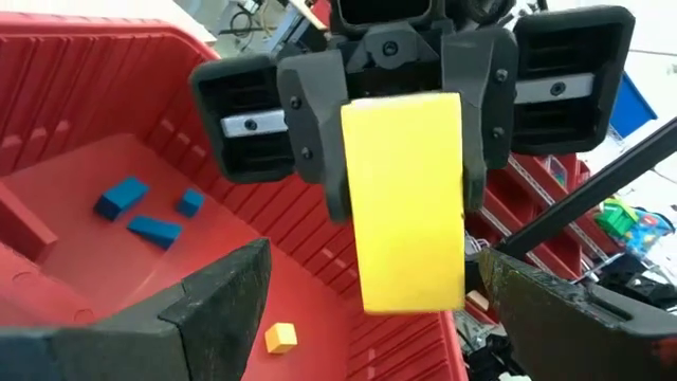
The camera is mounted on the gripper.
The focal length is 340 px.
Told to pick the object farther left in the photo, which should the robot choose: the yellow block near (400,128) or the yellow cube near (280,333)?
[A] the yellow cube
[B] the yellow block
A
If depth keying removed only the more distant of the yellow block near (400,128) and the yellow cube near (280,333), would the yellow cube near (280,333) disappear from the picture?
[A] no
[B] yes
B
In a frame centered on the yellow block near (400,128) with image x pointing right, is the x coordinate of the yellow cube near (280,333) negative or positive?
[A] negative
[B] positive
A
Stretching a string straight from the camera to each, which of the yellow cube near (280,333) or the yellow block near (400,128) needs less string?
[A] the yellow cube
[B] the yellow block
B
